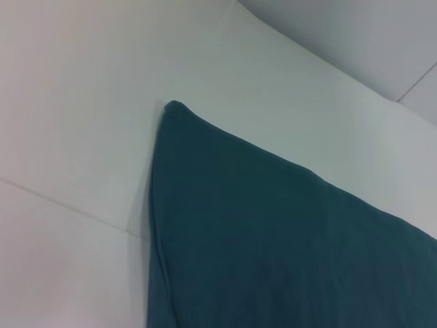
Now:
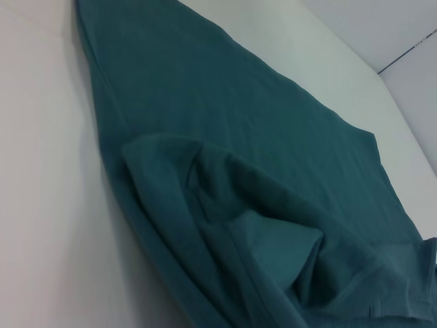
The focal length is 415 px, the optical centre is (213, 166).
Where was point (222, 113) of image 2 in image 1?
[300, 282]
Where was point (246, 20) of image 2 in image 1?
[339, 150]
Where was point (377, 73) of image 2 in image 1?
out of view
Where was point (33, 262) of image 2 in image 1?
out of view
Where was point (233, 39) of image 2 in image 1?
[321, 178]
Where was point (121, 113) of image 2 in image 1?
[172, 310]
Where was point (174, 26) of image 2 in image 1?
[250, 180]
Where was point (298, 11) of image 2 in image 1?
[407, 121]
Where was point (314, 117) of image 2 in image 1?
[428, 260]
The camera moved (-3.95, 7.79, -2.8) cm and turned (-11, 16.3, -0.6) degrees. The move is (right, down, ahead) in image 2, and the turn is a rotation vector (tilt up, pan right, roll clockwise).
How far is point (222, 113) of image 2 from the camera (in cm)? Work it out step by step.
Match in image 1: (300, 282)
Lens distortion: small
Without the rotation = (300, 282) rotated by (11, -16.3, 0.6) degrees = (179, 198)
Parallax in y = 198 − 113 = 85 px
Pixels from centre = 198 − 166 = 32 px
Depth = (focal length × move down − pixels from centre × move ahead) / parallax = (415 × 7.79 − 32 × (-2.8)) / 85 = (3232.85 − (-89.6)) / 85 = 3322.45 / 85 = 39.1 cm
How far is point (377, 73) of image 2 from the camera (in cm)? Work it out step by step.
Match in image 1: out of view, so can't triangulate
Depth ≈ 111.8 cm
